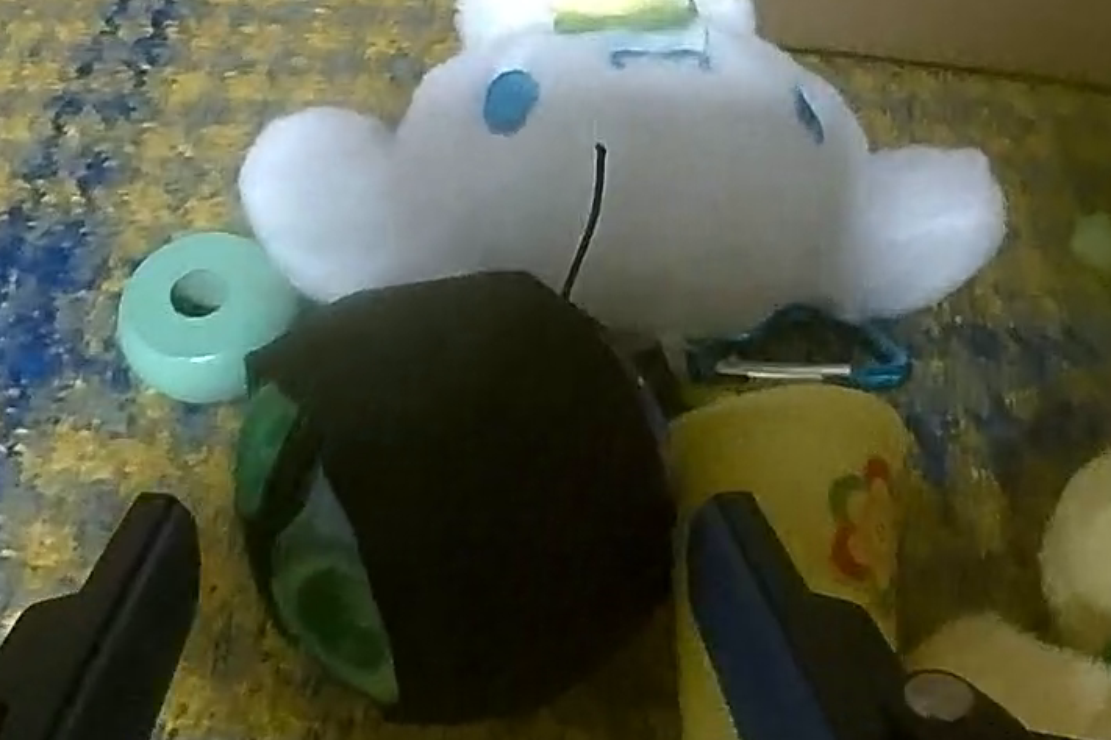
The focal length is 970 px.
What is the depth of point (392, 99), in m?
0.226
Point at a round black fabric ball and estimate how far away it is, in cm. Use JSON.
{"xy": [477, 500], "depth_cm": 9.9}
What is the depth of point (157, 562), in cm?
9.4
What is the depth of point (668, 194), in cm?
14.4
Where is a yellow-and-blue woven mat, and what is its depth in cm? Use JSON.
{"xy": [16, 172], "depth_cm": 21.9}
